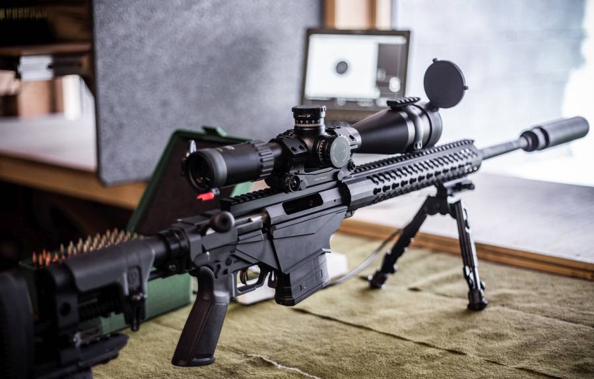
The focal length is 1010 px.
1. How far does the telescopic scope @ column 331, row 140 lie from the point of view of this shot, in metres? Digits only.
1.116
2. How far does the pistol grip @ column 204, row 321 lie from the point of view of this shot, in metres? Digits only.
1.107
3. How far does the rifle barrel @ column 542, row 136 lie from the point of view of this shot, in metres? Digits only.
1.398
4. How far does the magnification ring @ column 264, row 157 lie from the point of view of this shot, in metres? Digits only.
1.091
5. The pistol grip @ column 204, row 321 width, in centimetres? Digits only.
3.8
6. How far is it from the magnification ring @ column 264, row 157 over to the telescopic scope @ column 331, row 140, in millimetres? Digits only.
80
